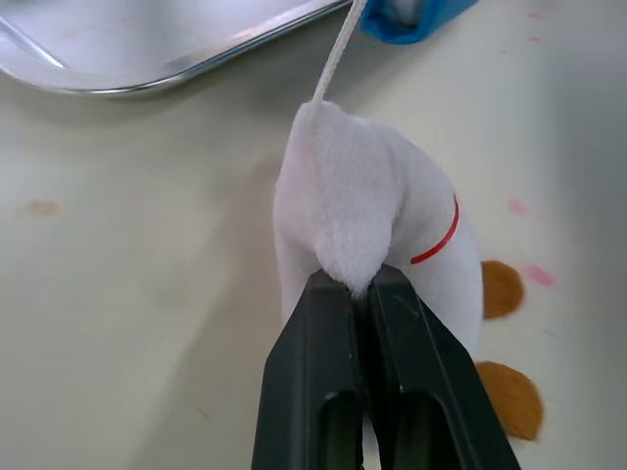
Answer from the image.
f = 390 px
shallower of the spot at (315, 120) and the spot at (87, 251)	spot at (315, 120)
estimated depth of the spot at (387, 138) (m)	0.093
the spot at (387, 138) / the spot at (355, 148) distance (m)	0.011
the spot at (182, 190) depth from viewpoint (m)	0.142
depth reading for the spot at (202, 437) (m)	0.097
